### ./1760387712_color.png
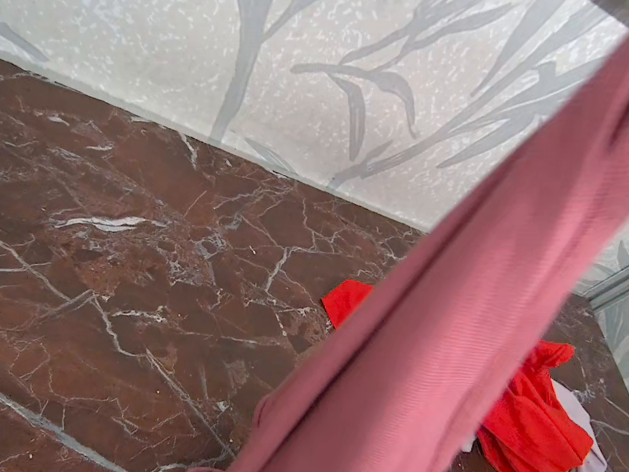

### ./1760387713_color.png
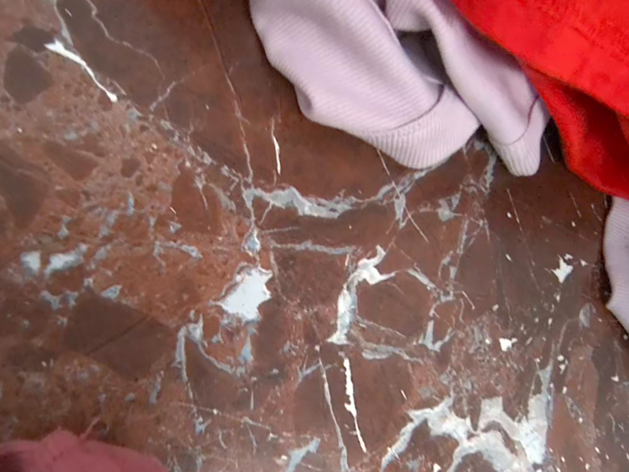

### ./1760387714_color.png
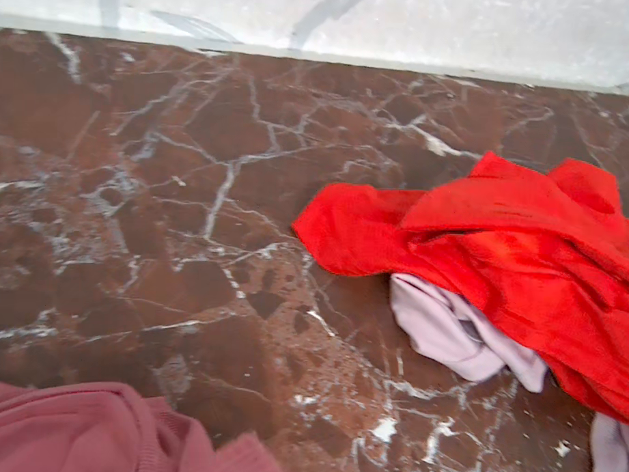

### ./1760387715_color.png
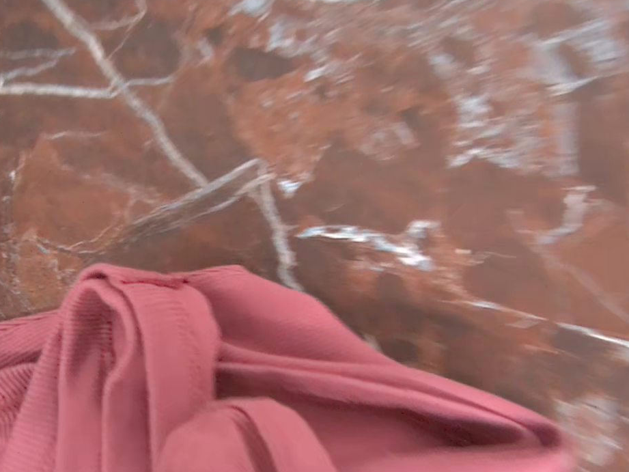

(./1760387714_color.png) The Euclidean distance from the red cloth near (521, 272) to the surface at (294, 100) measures 26.7 cm.
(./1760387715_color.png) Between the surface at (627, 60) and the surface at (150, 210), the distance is 22.8 cm.
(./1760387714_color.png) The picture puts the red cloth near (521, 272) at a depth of 35.7 cm.
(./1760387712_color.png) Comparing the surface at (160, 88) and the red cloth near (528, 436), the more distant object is the surface at (160, 88).
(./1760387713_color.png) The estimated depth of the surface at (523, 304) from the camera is 21.9 cm.
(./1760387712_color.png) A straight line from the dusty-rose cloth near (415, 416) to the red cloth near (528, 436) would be 42.7 cm long.
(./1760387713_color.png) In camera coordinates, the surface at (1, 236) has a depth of 13.0 cm.
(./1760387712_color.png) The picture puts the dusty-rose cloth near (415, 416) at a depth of 18.8 cm.
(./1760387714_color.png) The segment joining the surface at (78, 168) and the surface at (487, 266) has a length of 33.7 cm.
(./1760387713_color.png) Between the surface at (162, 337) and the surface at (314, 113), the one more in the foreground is the surface at (162, 337).
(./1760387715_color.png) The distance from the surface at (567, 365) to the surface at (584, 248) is 4.8 cm.
